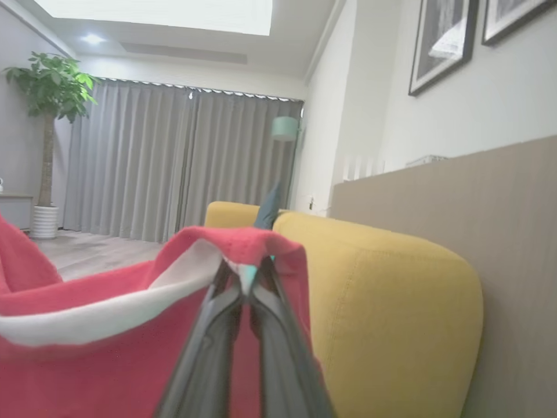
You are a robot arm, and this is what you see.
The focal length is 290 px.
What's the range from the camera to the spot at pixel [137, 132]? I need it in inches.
142 inches
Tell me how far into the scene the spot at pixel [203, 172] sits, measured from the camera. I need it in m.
3.70 metres
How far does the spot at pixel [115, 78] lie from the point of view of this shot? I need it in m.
3.54 metres
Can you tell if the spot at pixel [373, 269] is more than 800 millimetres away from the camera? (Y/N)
N
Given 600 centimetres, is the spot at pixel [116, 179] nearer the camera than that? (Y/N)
Y
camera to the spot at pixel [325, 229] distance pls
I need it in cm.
87 centimetres
